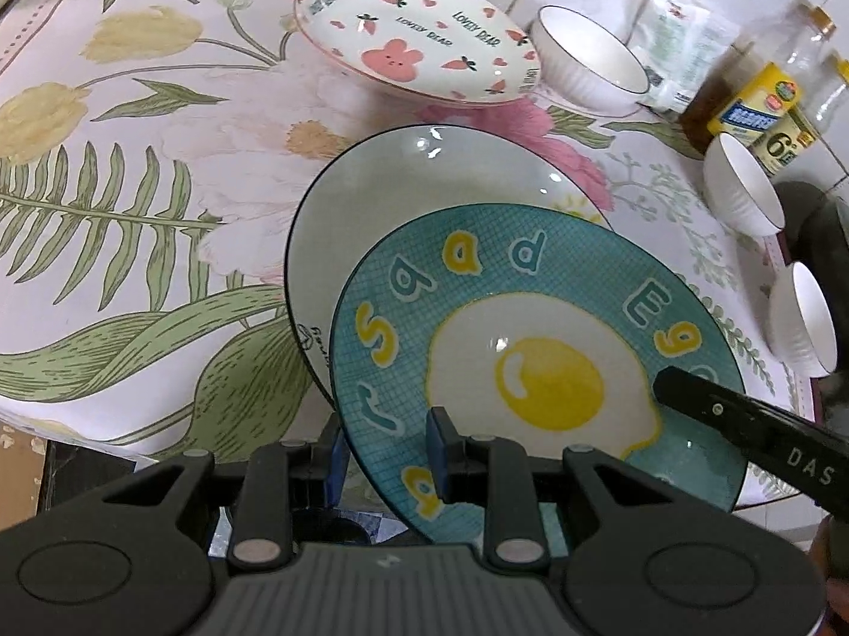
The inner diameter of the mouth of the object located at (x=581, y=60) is 4.4 inches.
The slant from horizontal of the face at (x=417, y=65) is 1°.
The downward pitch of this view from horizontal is 62°.
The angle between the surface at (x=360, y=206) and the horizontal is 24°.
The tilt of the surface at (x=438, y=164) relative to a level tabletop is 30°.
